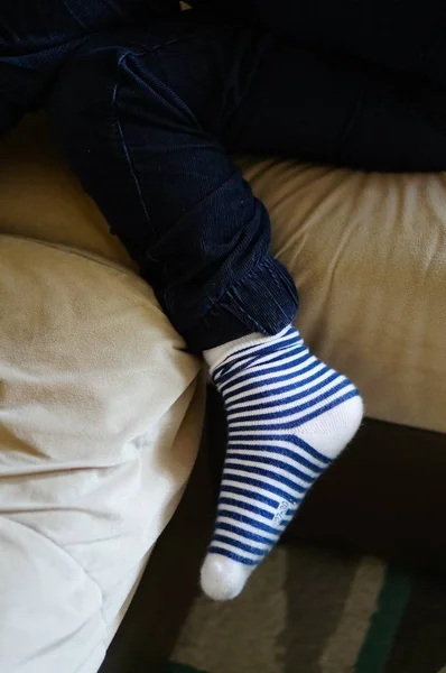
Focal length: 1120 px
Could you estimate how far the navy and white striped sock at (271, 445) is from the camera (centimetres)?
It's roughly 76.9 centimeters from the lens.
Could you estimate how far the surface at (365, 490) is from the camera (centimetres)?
It's roughly 88.5 centimeters from the lens.
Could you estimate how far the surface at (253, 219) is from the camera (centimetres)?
It's roughly 79.4 centimeters from the lens.
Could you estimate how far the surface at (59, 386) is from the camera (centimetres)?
It's roughly 75.0 centimeters from the lens.
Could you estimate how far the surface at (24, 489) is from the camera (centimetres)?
It's roughly 71.1 centimeters from the lens.
